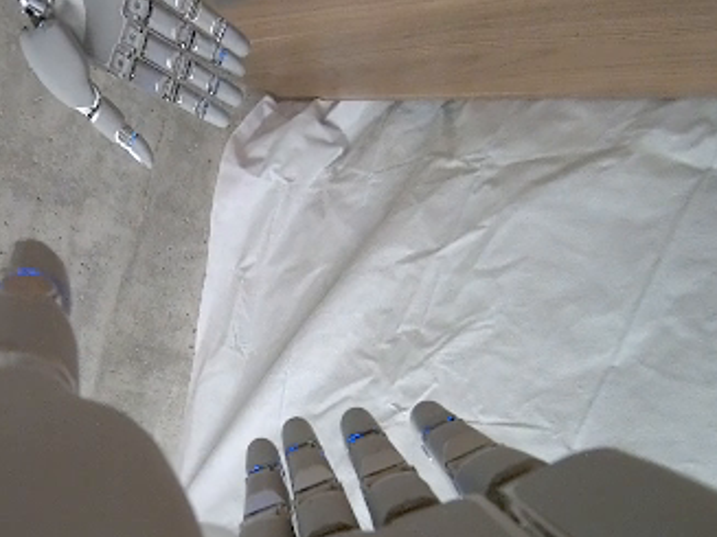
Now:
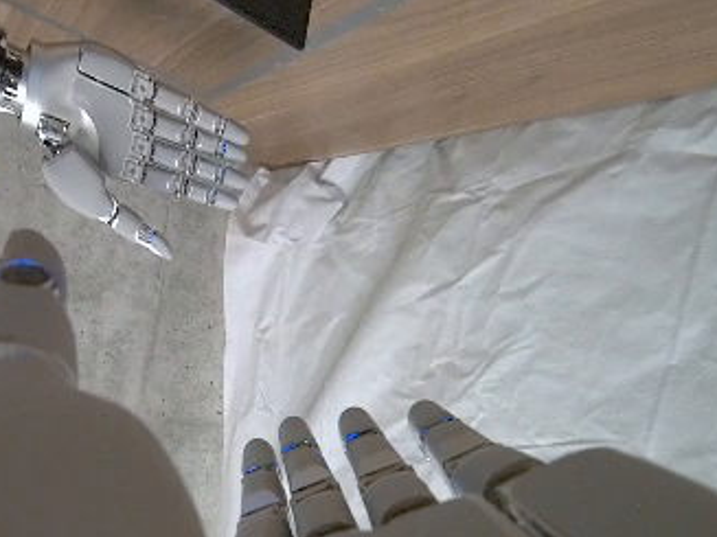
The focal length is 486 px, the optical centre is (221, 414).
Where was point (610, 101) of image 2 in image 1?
[615, 91]
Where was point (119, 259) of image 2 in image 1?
[106, 167]
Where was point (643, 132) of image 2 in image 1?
[639, 130]
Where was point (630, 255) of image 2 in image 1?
[600, 253]
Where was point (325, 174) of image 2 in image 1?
[330, 115]
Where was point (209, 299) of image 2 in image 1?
[195, 227]
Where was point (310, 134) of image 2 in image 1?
[320, 69]
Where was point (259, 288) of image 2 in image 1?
[247, 224]
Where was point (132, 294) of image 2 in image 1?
[116, 207]
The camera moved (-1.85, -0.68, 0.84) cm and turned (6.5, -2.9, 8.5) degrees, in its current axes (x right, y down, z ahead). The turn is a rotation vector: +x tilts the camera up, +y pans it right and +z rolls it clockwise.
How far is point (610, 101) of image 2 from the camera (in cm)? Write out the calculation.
Same point in image 1: (615, 91)
Lens distortion: small, but non-square pixels can throw off triangulation
Depth ≈ 48.1 cm
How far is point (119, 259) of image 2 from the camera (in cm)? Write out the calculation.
Same point in image 1: (106, 167)
Lens distortion: small, but non-square pixels can throw off triangulation
Depth ≈ 91.5 cm
